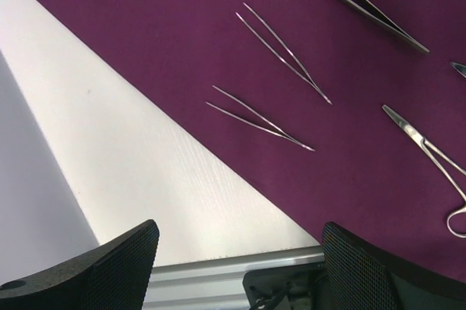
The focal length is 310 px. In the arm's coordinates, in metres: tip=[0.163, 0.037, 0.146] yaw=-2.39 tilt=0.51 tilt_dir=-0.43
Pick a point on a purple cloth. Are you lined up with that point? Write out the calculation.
Purple cloth: pixel (367, 179)
Where the gripper would land: (272, 149)
Offset right in the picture ≈ 0.084 m
Offset up in the picture ≈ -0.023 m
Picture right, in the arm's axes = (cos(yaw), sin(yaw)) = (cos(-2.39), sin(-2.39)) = (-0.731, -0.683)
Picture up, in the arm's axes = (-sin(yaw), cos(yaw)) = (0.683, -0.731)
Move = offset right × picture right + offset up × picture up = 0.084 × (-0.731, -0.683) + (-0.023) × (0.683, -0.731) = (-0.077, -0.041) m
Target = tip + move = (0.163, 0.037) + (-0.077, -0.041) = (0.086, -0.004) m
Length of the move = √((-0.077)² + (-0.041)²) = 0.087 m
Lined up (within 0.02 m)? 0.087 ≥ 0.02, so no
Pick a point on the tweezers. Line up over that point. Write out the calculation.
Tweezers: pixel (371, 9)
Where the gripper would land: (272, 149)
Offset right in the picture ≈ 0.066 m
Offset up in the picture ≈ 0.109 m
Picture right, in the arm's axes = (cos(yaw), sin(yaw)) = (cos(-2.39), sin(-2.39)) = (-0.731, -0.683)
Picture up, in the arm's axes = (-sin(yaw), cos(yaw)) = (0.683, -0.731)
Move = offset right × picture right + offset up × picture up = 0.066 × (-0.731, -0.683) + 0.109 × (0.683, -0.731) = (0.026, -0.125) m
Target = tip + move = (0.163, 0.037) + (0.026, -0.125) = (0.189, -0.088) m
Length of the move = √(0.026² + (-0.125)²) = 0.128 m
Already lined up (within 0.02 m)? 0.128 ≥ 0.02, so no
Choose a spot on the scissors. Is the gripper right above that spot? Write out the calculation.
Scissors: pixel (423, 142)
Where the gripper would land: (272, 149)
Offset right in the picture ≈ 0.122 m
Offset up in the picture ≈ 0.013 m
Picture right, in the arm's axes = (cos(yaw), sin(yaw)) = (cos(-2.39), sin(-2.39)) = (-0.731, -0.683)
Picture up, in the arm's axes = (-sin(yaw), cos(yaw)) = (0.683, -0.731)
Move = offset right × picture right + offset up × picture up = 0.122 × (-0.731, -0.683) + 0.013 × (0.683, -0.731) = (-0.080, -0.093) m
Target = tip + move = (0.163, 0.037) + (-0.080, -0.093) = (0.083, -0.056) m
Length of the move = √((-0.080)² + (-0.093)²) = 0.123 m
Lined up (within 0.02 m)? 0.123 ≥ 0.02, so no
